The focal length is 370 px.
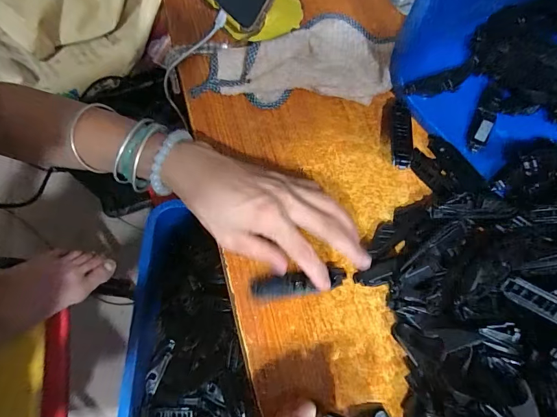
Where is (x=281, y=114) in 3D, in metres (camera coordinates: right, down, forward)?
(0.003, -0.096, 0.370)

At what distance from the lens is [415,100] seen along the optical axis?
0.366 meters

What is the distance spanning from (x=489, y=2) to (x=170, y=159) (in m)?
0.341

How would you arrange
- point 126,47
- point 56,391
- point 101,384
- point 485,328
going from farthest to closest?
point 101,384, point 126,47, point 56,391, point 485,328

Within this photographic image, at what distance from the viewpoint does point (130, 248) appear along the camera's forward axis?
0.940 meters

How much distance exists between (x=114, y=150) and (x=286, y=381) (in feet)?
0.781

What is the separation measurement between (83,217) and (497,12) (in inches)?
35.90

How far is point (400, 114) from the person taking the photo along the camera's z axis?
37.0 cm

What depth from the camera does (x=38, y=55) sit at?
670 mm

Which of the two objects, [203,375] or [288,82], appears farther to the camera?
[203,375]

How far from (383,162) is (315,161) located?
68 millimetres

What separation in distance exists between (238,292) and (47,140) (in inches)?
8.01

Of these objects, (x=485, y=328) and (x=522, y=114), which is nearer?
(x=485, y=328)

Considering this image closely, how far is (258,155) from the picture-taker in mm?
352

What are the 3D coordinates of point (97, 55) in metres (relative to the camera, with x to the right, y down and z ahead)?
(-0.350, -0.298, 0.713)

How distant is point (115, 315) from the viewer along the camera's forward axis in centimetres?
84.8

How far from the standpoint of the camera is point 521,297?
284 millimetres

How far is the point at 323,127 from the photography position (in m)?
0.370

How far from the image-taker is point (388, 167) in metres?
0.358

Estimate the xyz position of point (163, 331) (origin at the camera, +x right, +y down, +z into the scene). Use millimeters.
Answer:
(-194, 206, 637)

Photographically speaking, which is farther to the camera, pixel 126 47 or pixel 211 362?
pixel 126 47

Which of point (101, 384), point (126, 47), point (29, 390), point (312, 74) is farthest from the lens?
point (101, 384)

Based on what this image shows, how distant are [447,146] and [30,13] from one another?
708 mm
